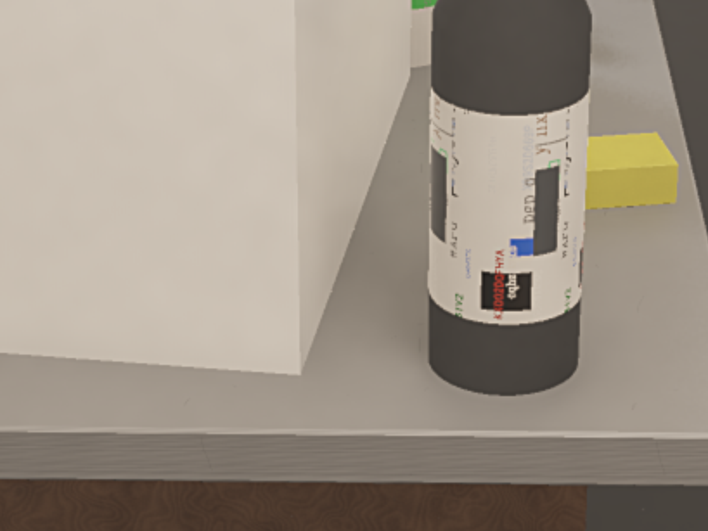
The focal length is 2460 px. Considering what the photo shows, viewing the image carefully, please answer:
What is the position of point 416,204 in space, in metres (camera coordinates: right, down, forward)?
(0.036, -0.035, 1.411)

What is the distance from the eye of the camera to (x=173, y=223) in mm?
1207

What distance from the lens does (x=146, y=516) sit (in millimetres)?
2522

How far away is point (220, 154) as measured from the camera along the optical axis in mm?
1186

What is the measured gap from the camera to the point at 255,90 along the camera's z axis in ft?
3.83

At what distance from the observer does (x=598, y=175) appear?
1395mm

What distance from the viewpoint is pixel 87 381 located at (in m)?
1.23

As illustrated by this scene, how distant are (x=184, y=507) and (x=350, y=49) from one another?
125.6 cm

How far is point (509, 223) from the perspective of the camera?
117.2cm

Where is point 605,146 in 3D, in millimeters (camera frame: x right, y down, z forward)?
(145, -69, 1422)

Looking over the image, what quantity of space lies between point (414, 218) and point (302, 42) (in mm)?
243

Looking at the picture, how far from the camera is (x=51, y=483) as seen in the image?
98.71 inches

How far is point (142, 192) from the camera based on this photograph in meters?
1.20

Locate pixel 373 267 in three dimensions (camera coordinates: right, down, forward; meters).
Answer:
(0.010, 0.001, 1.340)
